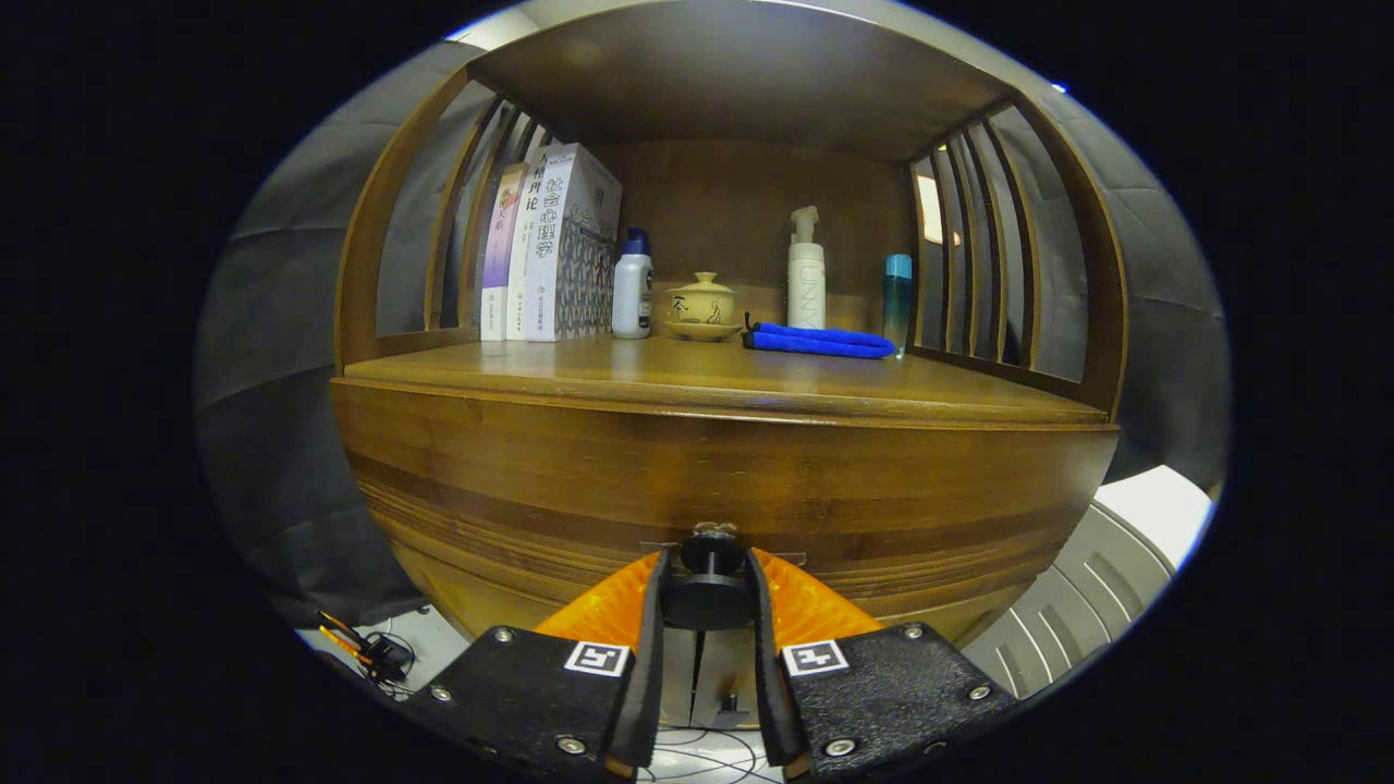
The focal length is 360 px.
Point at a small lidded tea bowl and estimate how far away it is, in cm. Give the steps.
Pixel: (701, 304)
Edges: (670, 306), (736, 306)
Span in the image = 736 − 670 = 66 px
Physical span ≈ 6.9 cm
Distance from the camera = focal length × physical span / span in the image = 360 × 6.9 / 66 = 37.6 cm
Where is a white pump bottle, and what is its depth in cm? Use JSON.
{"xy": [805, 273], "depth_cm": 36.7}
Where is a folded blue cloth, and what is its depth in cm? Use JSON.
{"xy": [818, 340], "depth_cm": 31.3}
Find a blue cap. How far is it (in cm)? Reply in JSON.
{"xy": [636, 243], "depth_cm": 33.7}
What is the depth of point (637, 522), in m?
0.15
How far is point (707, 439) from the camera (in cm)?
13.7
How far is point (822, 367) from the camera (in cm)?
22.2
